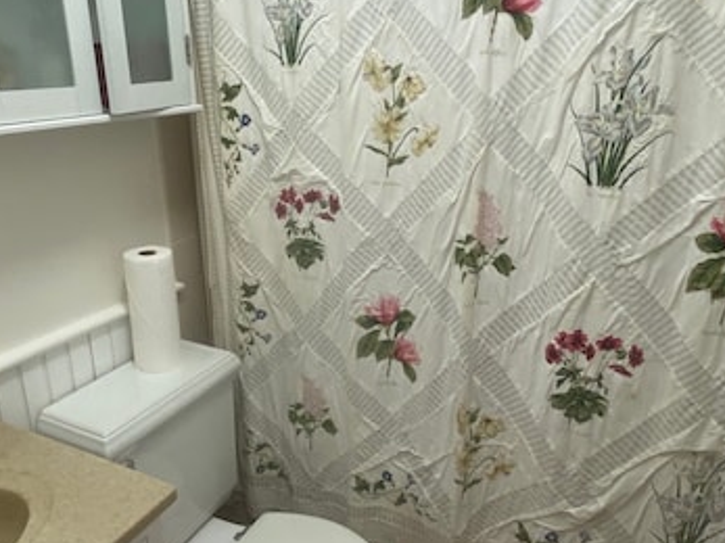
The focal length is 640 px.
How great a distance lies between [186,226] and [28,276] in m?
0.46

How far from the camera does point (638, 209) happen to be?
3.73ft

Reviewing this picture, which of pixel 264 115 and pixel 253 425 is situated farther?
pixel 253 425

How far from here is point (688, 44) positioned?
1047mm

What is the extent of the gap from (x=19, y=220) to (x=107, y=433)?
45 centimetres

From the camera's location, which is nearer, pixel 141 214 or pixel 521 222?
pixel 521 222

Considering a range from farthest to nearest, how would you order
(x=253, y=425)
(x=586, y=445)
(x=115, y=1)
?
(x=253, y=425), (x=586, y=445), (x=115, y=1)

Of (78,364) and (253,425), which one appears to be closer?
(78,364)

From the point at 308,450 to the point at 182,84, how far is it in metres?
0.93

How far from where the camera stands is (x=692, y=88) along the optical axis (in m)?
1.06

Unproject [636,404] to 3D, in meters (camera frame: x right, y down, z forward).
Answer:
(0.51, 0.25, 1.24)

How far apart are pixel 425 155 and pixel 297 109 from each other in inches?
11.5

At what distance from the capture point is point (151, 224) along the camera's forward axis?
1.52 metres

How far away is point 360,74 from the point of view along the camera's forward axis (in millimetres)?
1261

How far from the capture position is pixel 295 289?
1476 millimetres

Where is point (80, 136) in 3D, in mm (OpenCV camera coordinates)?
(-592, -282, 1289)

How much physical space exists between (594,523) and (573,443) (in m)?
0.18

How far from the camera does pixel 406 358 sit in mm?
1411

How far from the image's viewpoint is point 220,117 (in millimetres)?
1435

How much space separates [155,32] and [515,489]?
121 centimetres

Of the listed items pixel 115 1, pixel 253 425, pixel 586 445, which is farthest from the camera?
pixel 253 425

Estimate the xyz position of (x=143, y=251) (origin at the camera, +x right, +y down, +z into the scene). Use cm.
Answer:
(-49, -4, 139)

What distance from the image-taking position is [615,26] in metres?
1.07
